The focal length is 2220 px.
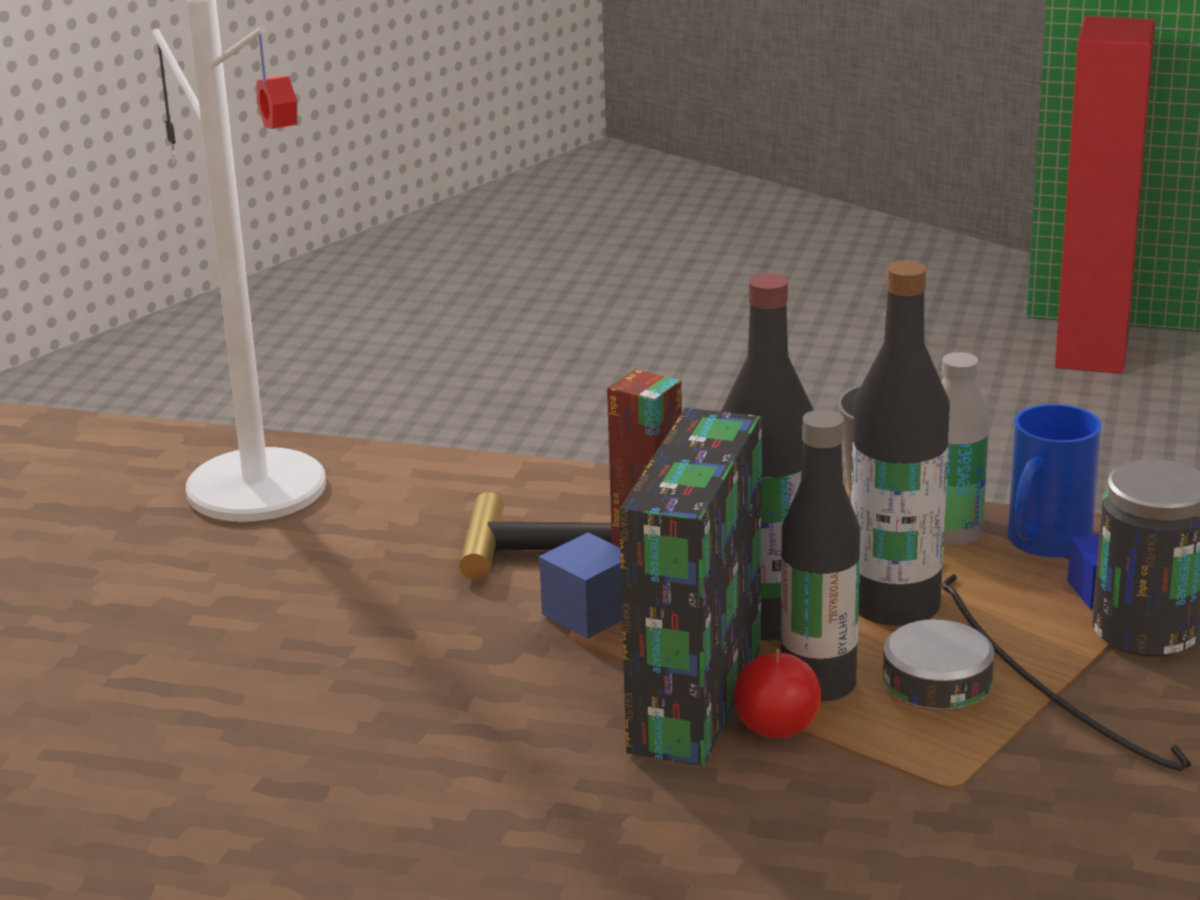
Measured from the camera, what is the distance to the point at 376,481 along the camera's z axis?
2.08 m

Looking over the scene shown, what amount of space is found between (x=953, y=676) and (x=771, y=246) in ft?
11.00

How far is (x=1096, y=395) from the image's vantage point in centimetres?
426.3

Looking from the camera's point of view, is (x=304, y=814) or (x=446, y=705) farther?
(x=446, y=705)

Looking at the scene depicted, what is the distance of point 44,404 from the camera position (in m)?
4.37

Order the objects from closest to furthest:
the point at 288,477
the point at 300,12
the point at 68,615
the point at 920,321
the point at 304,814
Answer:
1. the point at 304,814
2. the point at 920,321
3. the point at 68,615
4. the point at 288,477
5. the point at 300,12

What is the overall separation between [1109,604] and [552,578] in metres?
0.45

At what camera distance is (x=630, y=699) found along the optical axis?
164.9 centimetres

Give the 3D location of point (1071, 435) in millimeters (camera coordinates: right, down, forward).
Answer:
(410, -13, 1934)

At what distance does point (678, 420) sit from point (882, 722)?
0.28m

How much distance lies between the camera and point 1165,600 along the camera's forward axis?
1740 mm

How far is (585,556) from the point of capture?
1829mm

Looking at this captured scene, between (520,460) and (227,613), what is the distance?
359mm

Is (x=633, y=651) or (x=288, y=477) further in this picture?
(x=288, y=477)

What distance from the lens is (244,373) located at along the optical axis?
200.6cm

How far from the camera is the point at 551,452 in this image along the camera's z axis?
4118mm

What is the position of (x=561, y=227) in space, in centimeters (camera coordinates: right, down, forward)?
(-8.9, -51.4, 512.9)
